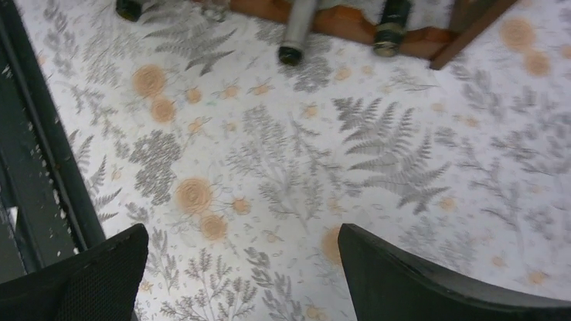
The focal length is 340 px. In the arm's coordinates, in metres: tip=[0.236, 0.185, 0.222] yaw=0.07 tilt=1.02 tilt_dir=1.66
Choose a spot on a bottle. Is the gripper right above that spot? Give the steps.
Bottle: at (389, 29)
Spot straight below the gripper: (256, 234)
Gap right in the image ~ 0.140 m
Gap up in the image ~ 0.206 m
Image right, in the arm's axes = (cos(yaw), sin(yaw)) = (cos(0.07), sin(0.07)) = (0.998, 0.070)
Image up, in the arm's axes = (-sin(yaw), cos(yaw)) = (-0.070, 0.998)
Move = gap right * image right + gap up * image up = 0.140 * (0.998, 0.070) + 0.206 * (-0.070, 0.998) = (0.125, 0.215) m
New position = tip + move = (0.236, 0.185) + (0.125, 0.215) = (0.361, 0.400) m
Length of the move = sqrt(0.125**2 + 0.215**2) = 0.249 m
Lined up (within 0.02 m)? 0.249 >= 0.02, so no
